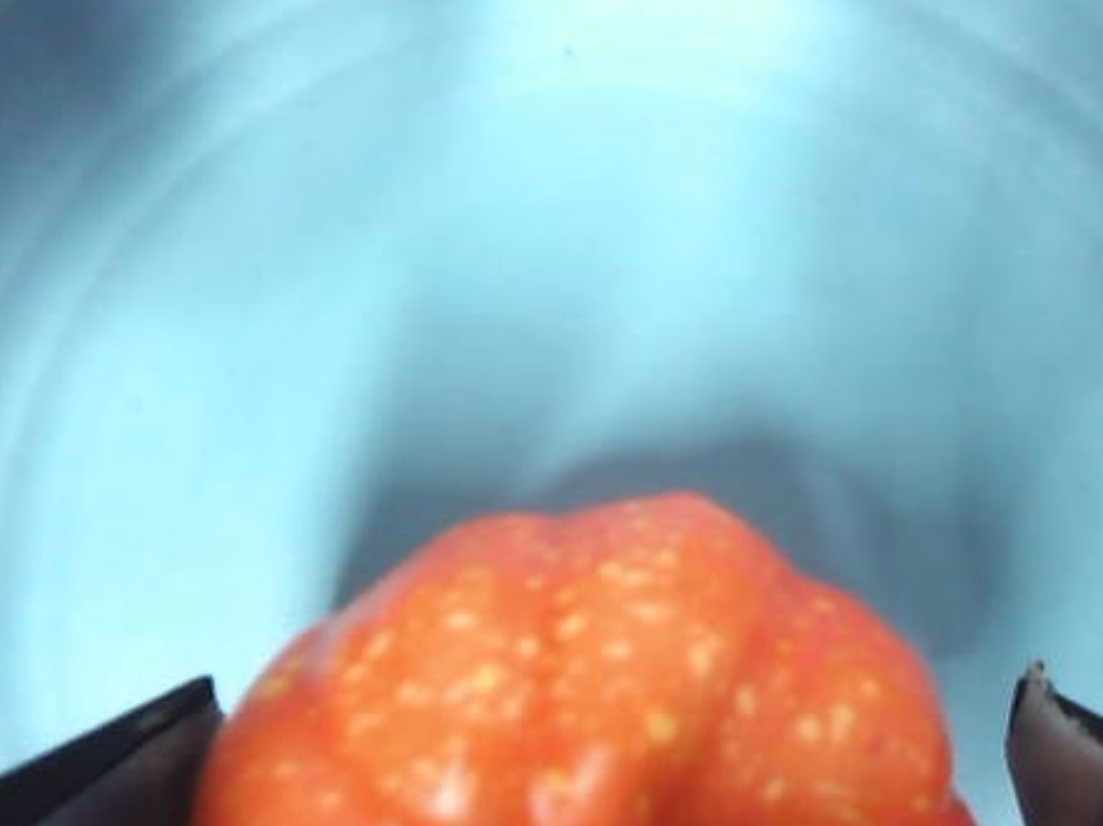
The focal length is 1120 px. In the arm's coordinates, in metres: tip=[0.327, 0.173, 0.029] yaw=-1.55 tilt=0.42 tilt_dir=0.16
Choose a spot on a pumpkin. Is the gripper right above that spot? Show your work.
Pumpkin: pixel (590, 822)
Going straight down, the gripper lands at: (620, 708)
Offset right in the image: about 0.000 m
Offset up in the image: about -0.003 m
Image right, in the arm's axes = (cos(yaw), sin(yaw)) = (cos(-1.55), sin(-1.55)) = (0.021, -1.000)
Image up, in the arm's axes = (-sin(yaw), cos(yaw)) = (1.000, 0.021)
Move = offset right * image right + offset up * image up = 0.000 * (0.021, -1.000) + (-0.003) * (1.000, 0.021) = (-0.003, 0.000) m
Target = tip + move = (0.327, 0.173) + (-0.003, 0.000) = (0.324, 0.173) m
Length of the move = sqrt((-0.003)^2 + 0.000^2) = 0.003 m
Lined up (within 0.02 m)? 0.003 < 0.02, so yes
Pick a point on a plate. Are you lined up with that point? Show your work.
Plate: pixel (555, 223)
Going straight down, the gripper lands at: (620, 708)
Offset right in the image: about -0.010 m
Offset up in the image: about 0.062 m
Image right, in the arm's axes = (cos(yaw), sin(yaw)) = (cos(-1.55), sin(-1.55)) = (0.021, -1.000)
Image up, in the arm's axes = (-sin(yaw), cos(yaw)) = (1.000, 0.021)
Move = offset right * image right + offset up * image up = -0.010 * (0.021, -1.000) + 0.062 * (1.000, 0.021) = (0.062, 0.011) m
Target = tip + move = (0.327, 0.173) + (0.062, 0.011) = (0.389, 0.184) m
Length of the move = sqrt(0.062^2 + 0.011^2) = 0.063 m
Lined up (within 0.02 m)? 0.063 >= 0.02, so no
